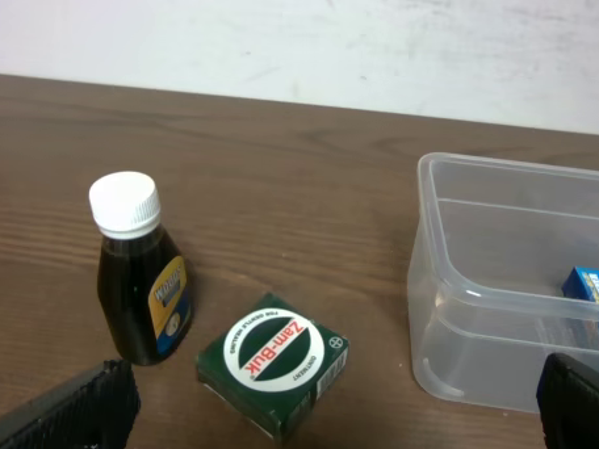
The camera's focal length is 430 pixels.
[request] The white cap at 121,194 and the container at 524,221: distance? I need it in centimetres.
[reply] They're about 26.7 cm apart.
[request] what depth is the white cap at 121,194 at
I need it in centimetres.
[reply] 20.0 cm or so.
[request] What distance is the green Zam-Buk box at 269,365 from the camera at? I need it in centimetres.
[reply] 23.1 cm from the camera.
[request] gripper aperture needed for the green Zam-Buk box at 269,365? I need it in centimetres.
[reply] Around 6.3 cm, I'd say.
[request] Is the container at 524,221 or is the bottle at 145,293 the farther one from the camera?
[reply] The container is more distant.
